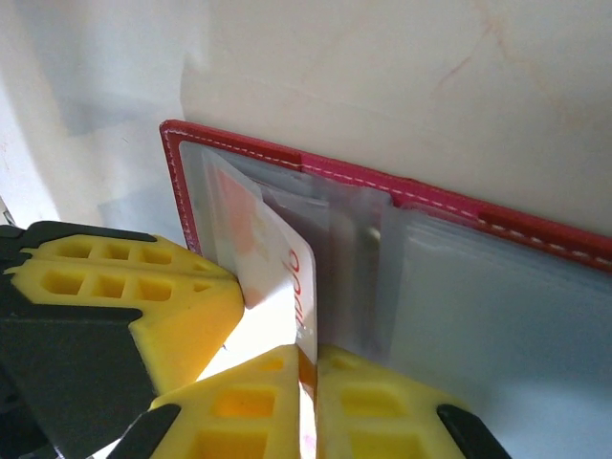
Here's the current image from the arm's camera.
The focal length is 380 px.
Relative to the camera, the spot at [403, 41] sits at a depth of 2.5 inches.
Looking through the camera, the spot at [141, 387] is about 4.1 inches away.
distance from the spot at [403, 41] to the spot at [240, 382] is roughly 2.7 inches
